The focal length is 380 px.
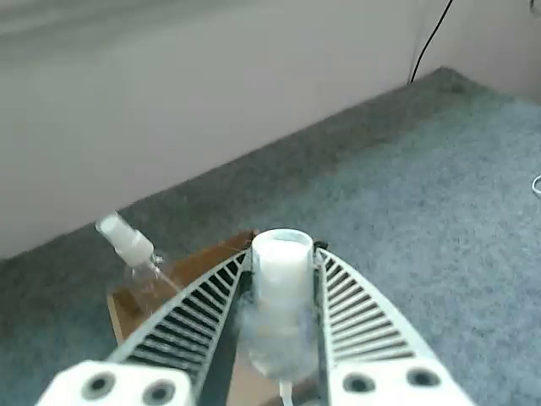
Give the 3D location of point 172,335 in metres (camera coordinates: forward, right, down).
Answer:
(0.092, -0.024, 0.032)

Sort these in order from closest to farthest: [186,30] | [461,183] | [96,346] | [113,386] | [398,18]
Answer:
[113,386] < [96,346] < [186,30] < [461,183] < [398,18]

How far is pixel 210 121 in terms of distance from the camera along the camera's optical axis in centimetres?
48.6

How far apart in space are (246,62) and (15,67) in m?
0.242

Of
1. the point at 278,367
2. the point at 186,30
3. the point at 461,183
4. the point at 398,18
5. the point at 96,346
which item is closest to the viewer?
the point at 278,367

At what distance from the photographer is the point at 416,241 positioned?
406mm

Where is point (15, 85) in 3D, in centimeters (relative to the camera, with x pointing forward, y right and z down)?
(35.0, -23.3, -10.8)

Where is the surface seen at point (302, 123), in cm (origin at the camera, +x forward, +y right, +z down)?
(57.8, 4.9, -11.9)

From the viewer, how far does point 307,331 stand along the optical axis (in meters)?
0.122

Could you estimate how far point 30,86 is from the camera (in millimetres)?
357

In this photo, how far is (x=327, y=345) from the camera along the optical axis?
0.291 feet

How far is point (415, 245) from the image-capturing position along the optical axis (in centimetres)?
40.3

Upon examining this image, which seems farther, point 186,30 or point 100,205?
point 100,205

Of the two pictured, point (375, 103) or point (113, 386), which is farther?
point (375, 103)

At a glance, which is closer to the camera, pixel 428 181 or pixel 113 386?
pixel 113 386

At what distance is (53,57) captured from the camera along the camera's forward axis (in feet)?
1.163

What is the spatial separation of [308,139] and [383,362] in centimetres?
50.0

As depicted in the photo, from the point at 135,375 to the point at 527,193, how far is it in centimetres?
49.3

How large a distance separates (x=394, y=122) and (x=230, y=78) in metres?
0.258

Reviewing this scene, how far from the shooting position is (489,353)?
1.039 ft

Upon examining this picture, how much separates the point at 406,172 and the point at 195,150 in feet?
0.895

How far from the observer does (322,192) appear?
47.5 centimetres

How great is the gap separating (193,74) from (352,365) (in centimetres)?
41.9
